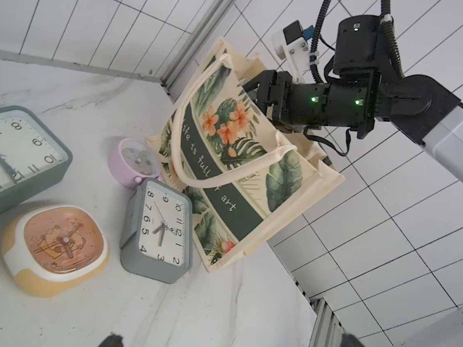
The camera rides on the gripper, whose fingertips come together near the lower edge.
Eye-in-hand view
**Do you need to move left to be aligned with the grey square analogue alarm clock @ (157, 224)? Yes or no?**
yes

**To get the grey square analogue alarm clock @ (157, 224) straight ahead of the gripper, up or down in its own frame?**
down

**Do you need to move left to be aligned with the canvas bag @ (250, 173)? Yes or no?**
no

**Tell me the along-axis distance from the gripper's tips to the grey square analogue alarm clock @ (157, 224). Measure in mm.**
295 millimeters

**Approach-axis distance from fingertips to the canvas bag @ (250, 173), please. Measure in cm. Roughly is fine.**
29 centimeters

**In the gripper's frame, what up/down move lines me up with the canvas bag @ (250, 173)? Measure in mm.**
67 millimeters down

